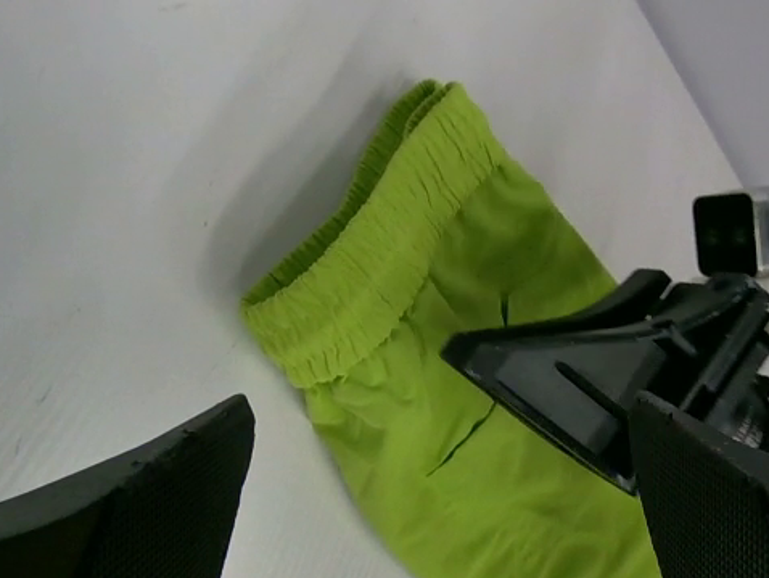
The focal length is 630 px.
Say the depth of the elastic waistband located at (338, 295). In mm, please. approx. 269 mm
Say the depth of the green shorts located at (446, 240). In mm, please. approx. 347 mm
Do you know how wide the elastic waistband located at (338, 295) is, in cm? approx. 5.5 cm
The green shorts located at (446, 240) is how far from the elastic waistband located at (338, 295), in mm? approx. 97 mm
